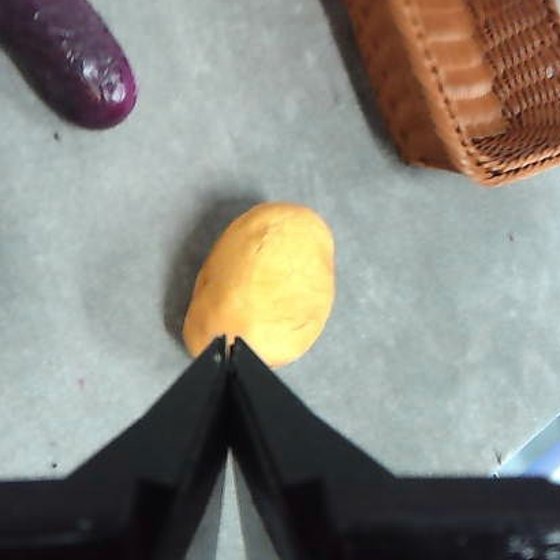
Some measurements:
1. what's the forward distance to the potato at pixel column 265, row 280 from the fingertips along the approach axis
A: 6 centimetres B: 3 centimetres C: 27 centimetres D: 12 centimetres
D
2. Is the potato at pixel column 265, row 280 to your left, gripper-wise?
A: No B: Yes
A
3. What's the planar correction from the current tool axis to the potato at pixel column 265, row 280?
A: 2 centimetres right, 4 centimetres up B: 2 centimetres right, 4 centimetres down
B
